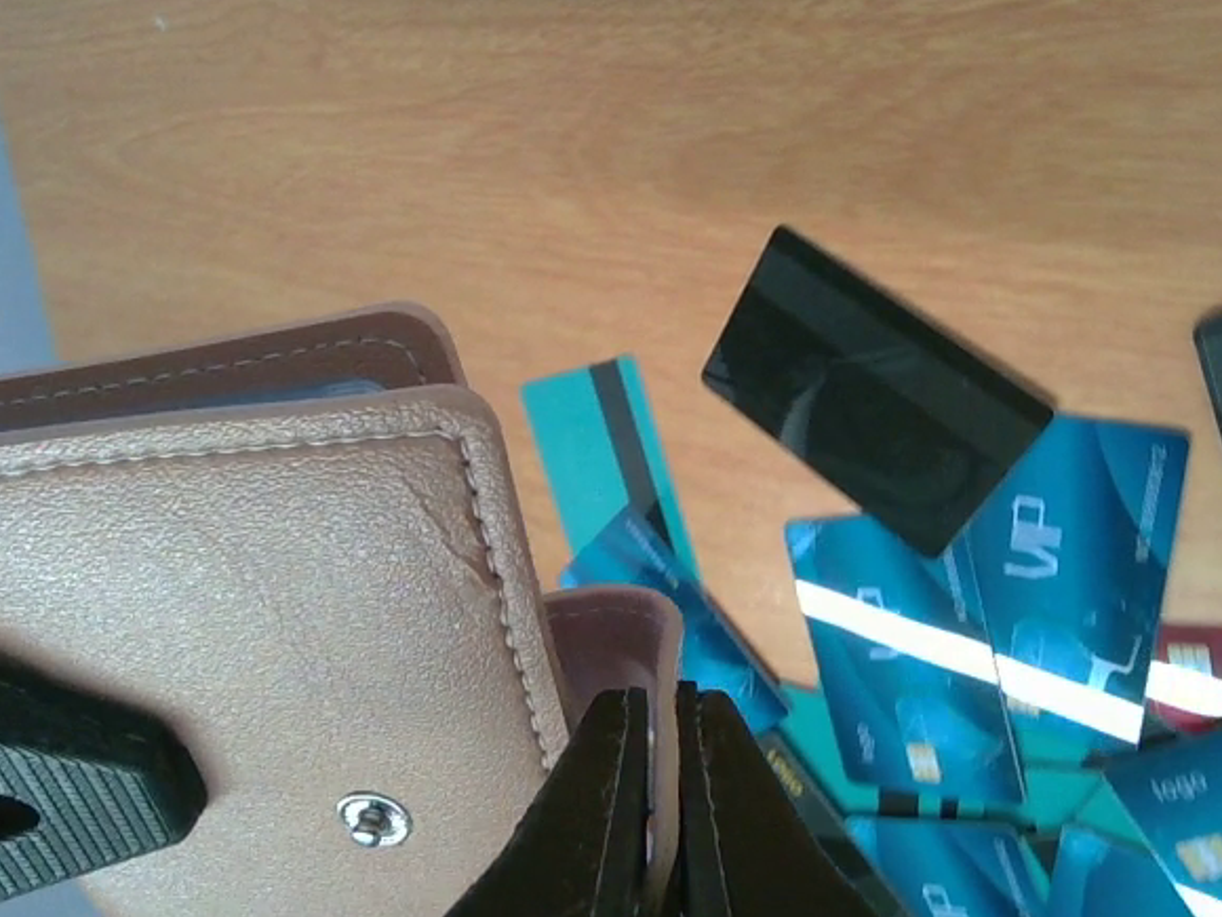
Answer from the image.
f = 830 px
Which is safer from a crop that removes the top part of the photo, the blue card at [894, 614] or the black card at [860, 386]?
The blue card

If you crop this photo from the bottom edge upward, is the black card at [860, 386] the last of the two to be cut away, compared with the blue card at [894, 614]?
Yes

If this photo were rotated 90 degrees counterclockwise, would the taupe card holder at [255, 538] end up nearer the top or bottom?
Bottom

